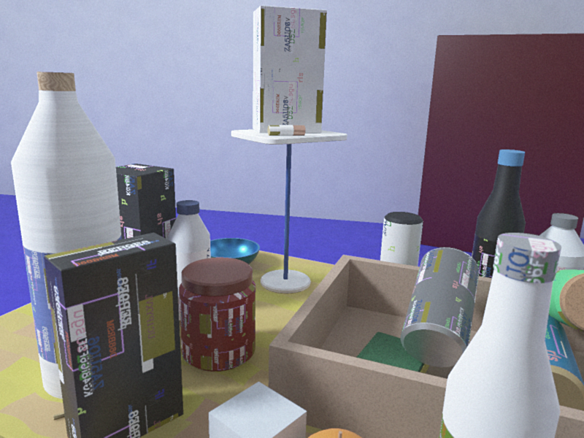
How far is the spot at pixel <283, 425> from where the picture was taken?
approximately 0.353 m

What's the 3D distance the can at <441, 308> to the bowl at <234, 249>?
approximately 0.457 m

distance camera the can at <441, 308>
approximately 0.461 m

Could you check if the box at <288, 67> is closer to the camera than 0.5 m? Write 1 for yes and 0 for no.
0

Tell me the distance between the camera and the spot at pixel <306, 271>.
approximately 0.786 m

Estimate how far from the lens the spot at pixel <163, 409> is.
approximately 0.423 m

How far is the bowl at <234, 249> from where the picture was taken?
approximately 0.840 m

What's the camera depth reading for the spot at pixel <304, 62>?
approximately 0.635 m

